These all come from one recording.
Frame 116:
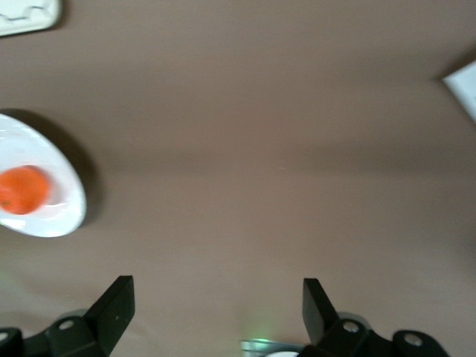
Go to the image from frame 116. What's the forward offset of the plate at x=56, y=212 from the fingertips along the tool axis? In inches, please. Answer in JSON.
{"estimate_in": 12.9}
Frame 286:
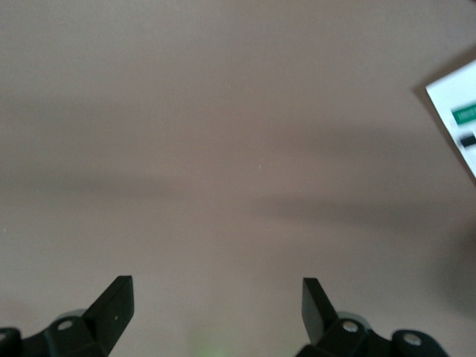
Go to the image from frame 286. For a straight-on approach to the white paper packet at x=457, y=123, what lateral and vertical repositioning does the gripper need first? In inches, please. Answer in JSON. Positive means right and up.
{"right_in": 10.4, "up_in": 4.1}
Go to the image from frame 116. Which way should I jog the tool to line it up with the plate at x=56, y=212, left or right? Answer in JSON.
{"estimate": "left"}
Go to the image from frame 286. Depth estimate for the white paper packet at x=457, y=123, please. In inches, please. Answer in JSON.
{"estimate_in": 12.9}
